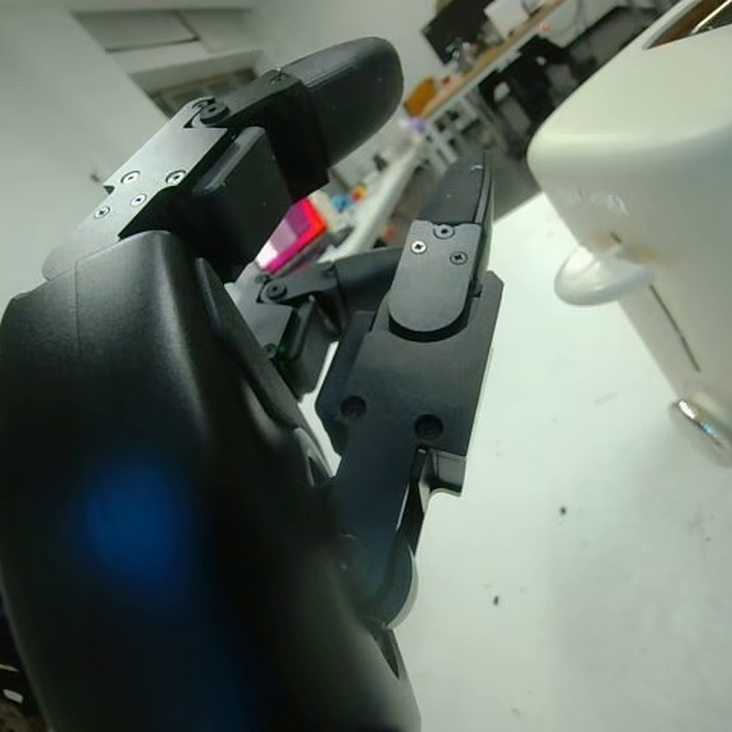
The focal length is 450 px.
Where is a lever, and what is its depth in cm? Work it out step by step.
Location: (610, 278)
Opposite edges: (555, 277), (652, 273)
Size in pixels = sqrt((652 - 555)^2 + (277 - 273)^2) = 97 px
Real size: about 3.1 cm
Depth = focal length * real size / size in pixels = 450 * 3.1 / 97 = 14.4 cm
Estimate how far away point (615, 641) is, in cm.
20.0
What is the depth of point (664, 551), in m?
0.211
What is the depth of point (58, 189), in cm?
224.6
